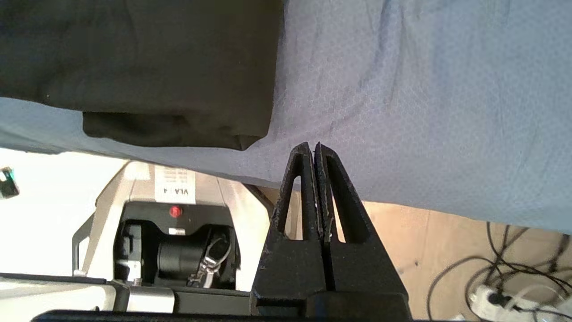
The camera depth at pixel [363, 171] is 40cm.
Along the camera's viewing axis, pixel [208, 193] is 89cm out.
The distance from the camera to the dark folded block at pixel [143, 67] is 29cm.
Pixel [82, 36] lies at roughly 30cm from the camera.
From where the picture was taken, pixel [201, 103] is about 29cm away.
Between pixel [19, 75] and pixel [498, 213], the lens is nearest to pixel [19, 75].
